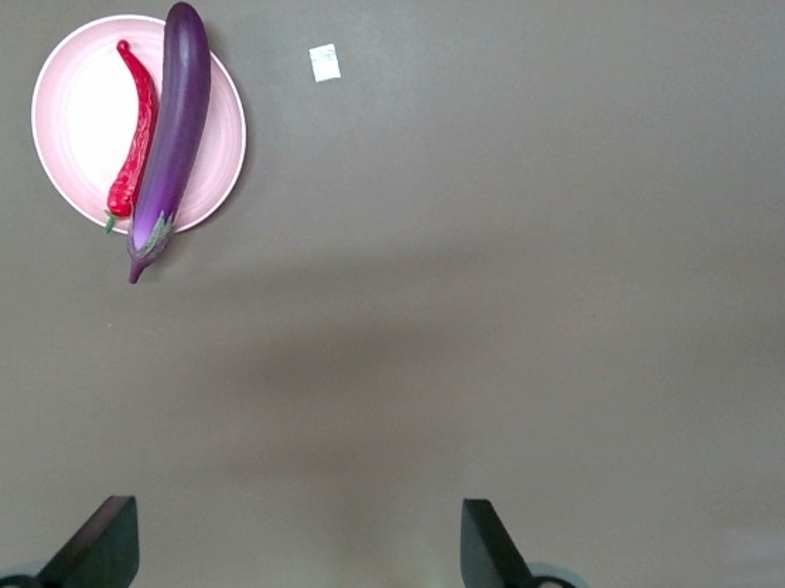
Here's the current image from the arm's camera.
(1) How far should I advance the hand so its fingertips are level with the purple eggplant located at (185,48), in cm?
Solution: ~31.8 cm.
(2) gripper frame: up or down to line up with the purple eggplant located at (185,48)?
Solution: Up.
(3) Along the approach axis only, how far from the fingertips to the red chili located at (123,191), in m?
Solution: ~0.360 m.
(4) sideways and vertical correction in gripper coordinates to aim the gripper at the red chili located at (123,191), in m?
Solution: 0.190 m to the left and 0.136 m up.
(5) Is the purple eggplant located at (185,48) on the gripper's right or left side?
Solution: Left.
